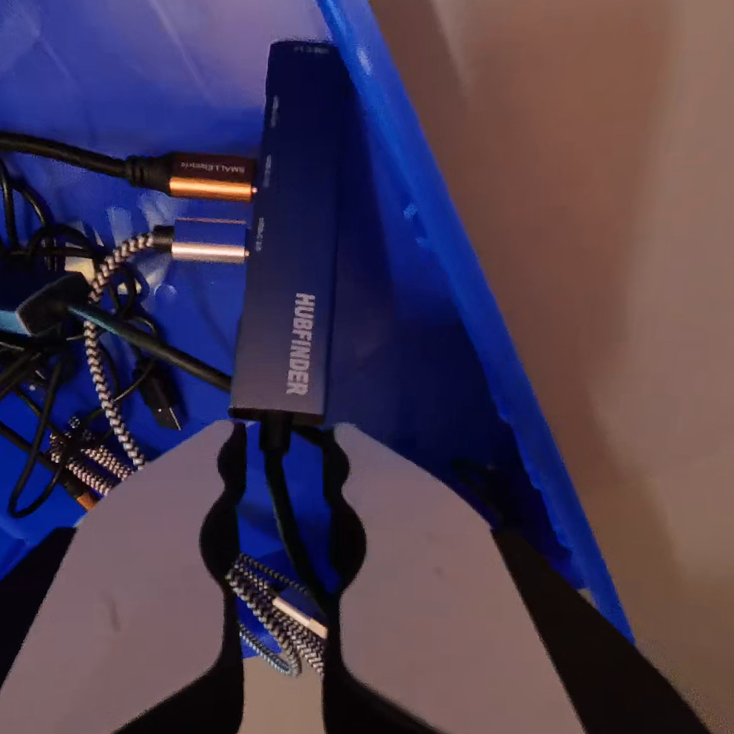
<question>Distance, the hub @ (288,250) to the loose plug @ (161,404) (inches)? Reply in plain English.</question>
<answer>The distance separating the hub @ (288,250) and the loose plug @ (161,404) is roughly 4.5 inches.</answer>
<question>Depth check: which is nearer the camera, the silver-sleeved plug @ (204,245) or the loose plug @ (161,404)? Reply in plain English.</question>
<answer>Depth-wise, of the silver-sleeved plug @ (204,245) and the loose plug @ (161,404), the nearer is the silver-sleeved plug.</answer>
<question>What distance separates the point at (90,31) from the copper-sleeved plug @ (206,177) (inches)? Reply in plain English.</question>
<answer>A straight line from the point at (90,31) to the copper-sleeved plug @ (206,177) would be 2.5 inches long.</answer>
<question>From the camera's point of view, which is nearer: the hub @ (288,250) or the point at (233,269)? Reply in plain English.</question>
<answer>When the hub @ (288,250) and the point at (233,269) are compared by distance to the camera, the closer is the hub @ (288,250).</answer>
